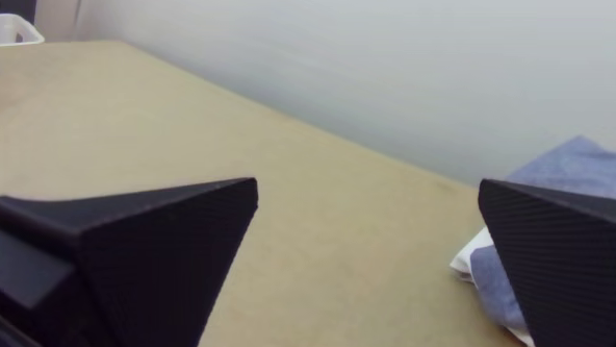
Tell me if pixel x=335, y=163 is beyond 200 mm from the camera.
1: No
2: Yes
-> 2
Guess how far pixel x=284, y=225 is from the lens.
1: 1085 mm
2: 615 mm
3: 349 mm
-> 3
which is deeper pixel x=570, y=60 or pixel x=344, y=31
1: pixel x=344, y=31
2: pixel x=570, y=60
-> 1
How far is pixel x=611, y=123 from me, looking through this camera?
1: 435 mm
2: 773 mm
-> 1
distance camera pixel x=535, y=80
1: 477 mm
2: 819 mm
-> 1
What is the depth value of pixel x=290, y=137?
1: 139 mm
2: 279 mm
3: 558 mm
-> 3
